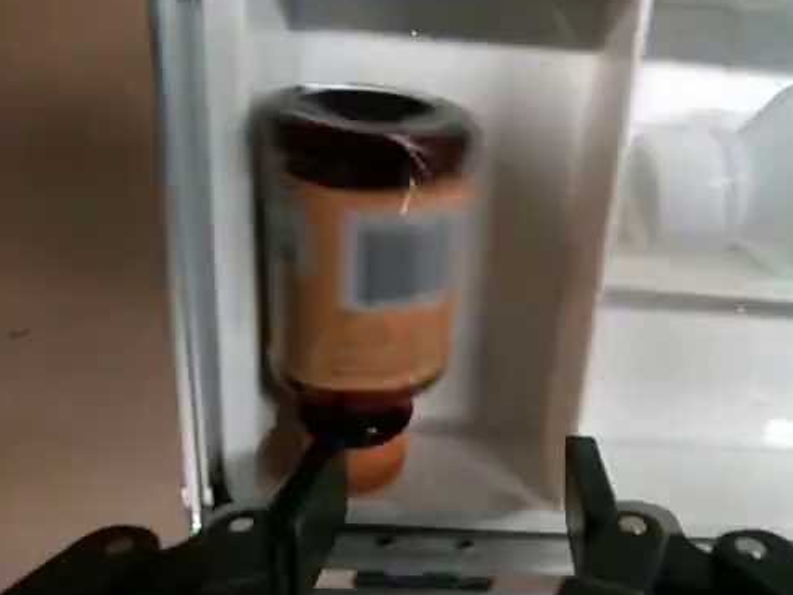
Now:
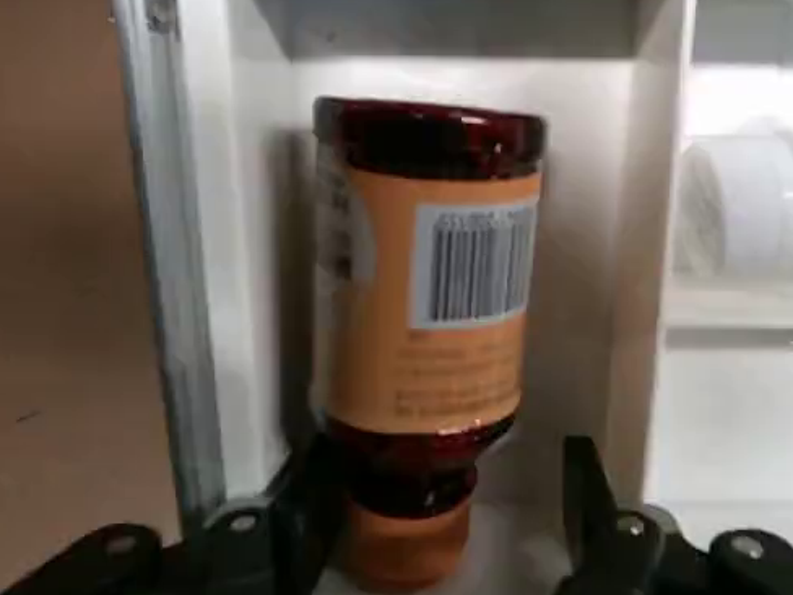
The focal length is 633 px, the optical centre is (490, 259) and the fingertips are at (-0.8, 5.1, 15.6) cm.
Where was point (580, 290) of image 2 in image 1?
[536, 252]
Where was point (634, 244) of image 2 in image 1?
[582, 217]
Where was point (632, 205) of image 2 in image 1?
[584, 181]
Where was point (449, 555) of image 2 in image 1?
[390, 473]
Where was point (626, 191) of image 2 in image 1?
[580, 167]
